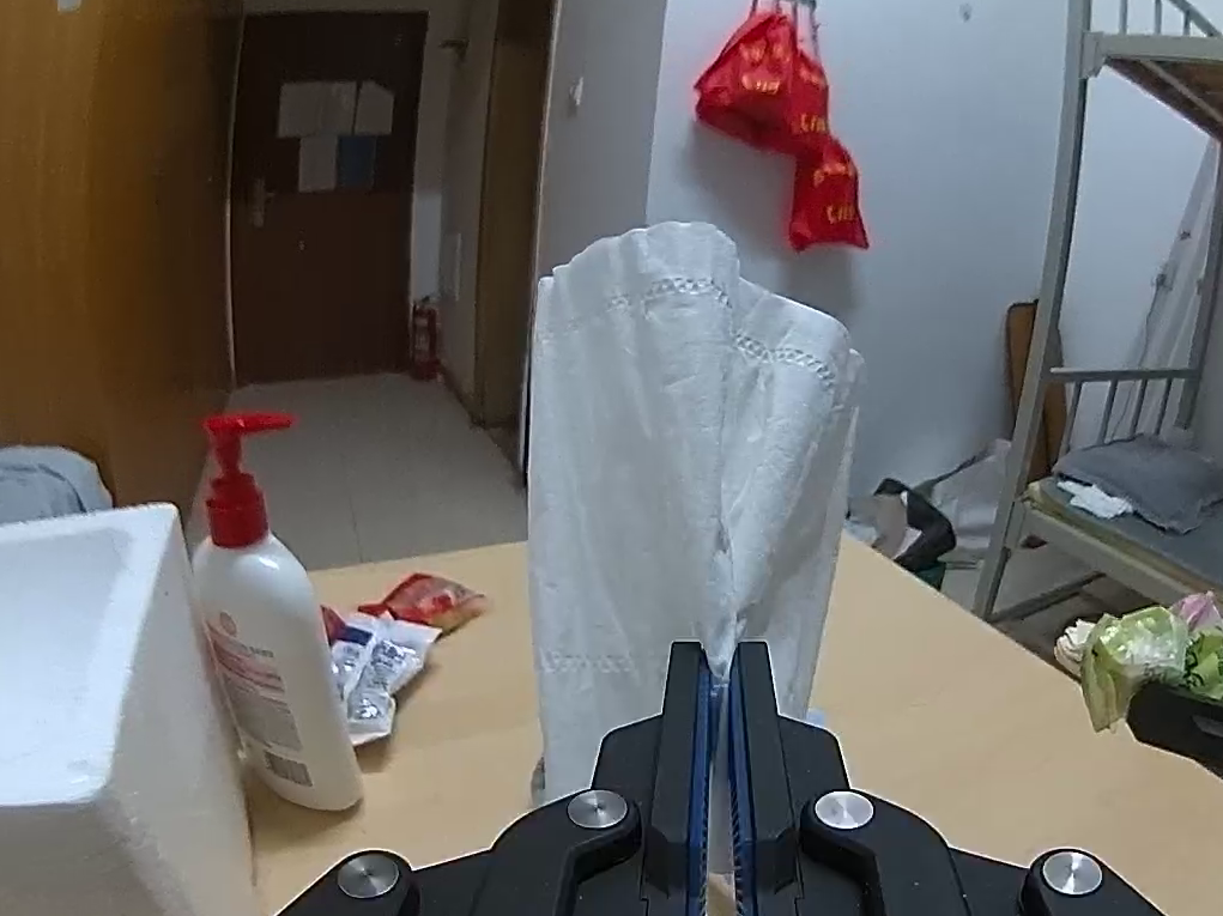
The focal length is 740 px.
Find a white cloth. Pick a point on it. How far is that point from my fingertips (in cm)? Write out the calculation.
Where the fingertips would meet: at (711, 665), depth ≈ 13.1 cm
White cloth: at (692, 404), depth ≈ 12.7 cm
Ahead = object depth − fingertip depth = 12.7 − 13.1 = -0.4 cm
Right of the fingertips ≈ -0.3 cm
Down from the fingertips ≈ -4.7 cm
Total distance = √(ahead² + right² + down²) = √((-0.4)² + (-0.3)² + (-4.7)²) = 4.7 cm
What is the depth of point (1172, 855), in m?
0.312
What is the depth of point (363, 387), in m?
3.574
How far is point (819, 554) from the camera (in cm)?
14.5
